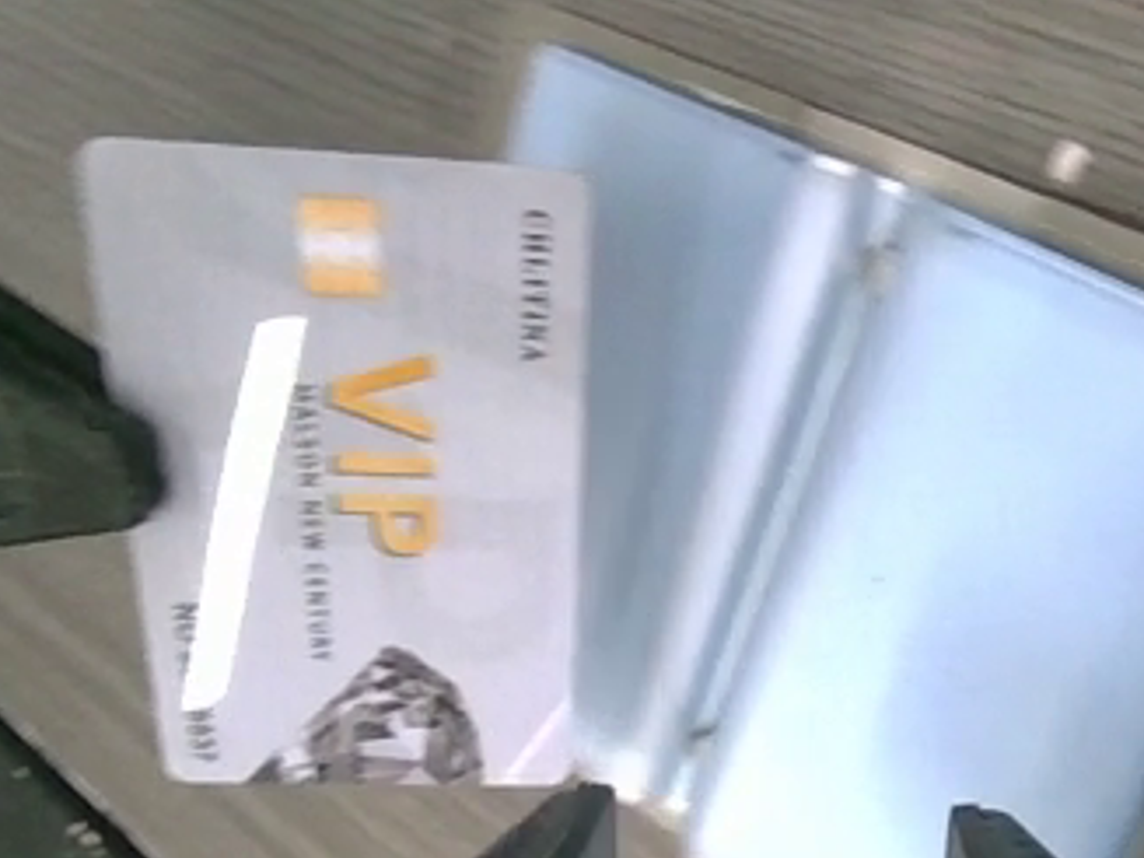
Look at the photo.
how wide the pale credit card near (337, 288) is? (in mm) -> ~48 mm
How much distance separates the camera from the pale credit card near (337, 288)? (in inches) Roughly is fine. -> ~6 in
